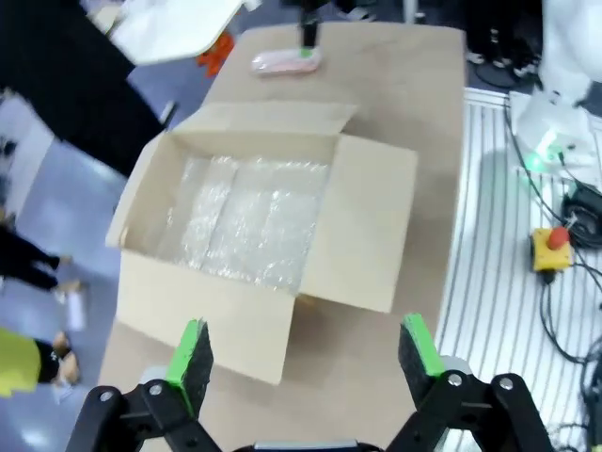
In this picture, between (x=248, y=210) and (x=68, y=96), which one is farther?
(x=68, y=96)

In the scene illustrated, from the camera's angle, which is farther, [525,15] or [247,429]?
[525,15]

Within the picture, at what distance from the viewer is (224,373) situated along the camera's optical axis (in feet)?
1.738

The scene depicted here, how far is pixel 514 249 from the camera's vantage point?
23.78 inches

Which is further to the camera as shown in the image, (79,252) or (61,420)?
(79,252)

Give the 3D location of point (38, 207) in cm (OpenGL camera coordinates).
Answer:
(-233.9, 20.9, -239.7)

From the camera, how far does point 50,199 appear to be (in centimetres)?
237.1

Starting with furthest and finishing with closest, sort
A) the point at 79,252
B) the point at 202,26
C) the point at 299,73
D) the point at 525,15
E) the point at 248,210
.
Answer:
the point at 79,252 > the point at 525,15 > the point at 202,26 > the point at 299,73 > the point at 248,210

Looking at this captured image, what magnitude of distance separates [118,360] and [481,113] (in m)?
0.997

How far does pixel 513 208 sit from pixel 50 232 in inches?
115.04

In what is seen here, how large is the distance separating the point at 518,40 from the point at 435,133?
1.607 metres

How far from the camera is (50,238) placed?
2182 mm

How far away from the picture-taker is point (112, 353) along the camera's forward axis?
1.974 feet

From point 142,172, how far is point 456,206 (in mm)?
571

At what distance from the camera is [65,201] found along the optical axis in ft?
7.475

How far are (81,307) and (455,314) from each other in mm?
2137

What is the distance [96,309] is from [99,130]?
1341 millimetres

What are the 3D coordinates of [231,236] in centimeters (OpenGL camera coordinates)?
(-12.5, -1.0, -60.9)

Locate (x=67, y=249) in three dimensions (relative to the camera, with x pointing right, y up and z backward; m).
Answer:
(-1.699, -0.130, -2.077)

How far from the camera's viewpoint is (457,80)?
0.612 m

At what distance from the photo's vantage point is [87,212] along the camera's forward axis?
6.991ft

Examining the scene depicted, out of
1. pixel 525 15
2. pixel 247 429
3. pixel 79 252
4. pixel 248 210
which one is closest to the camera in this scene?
pixel 247 429

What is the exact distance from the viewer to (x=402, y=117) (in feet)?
2.010
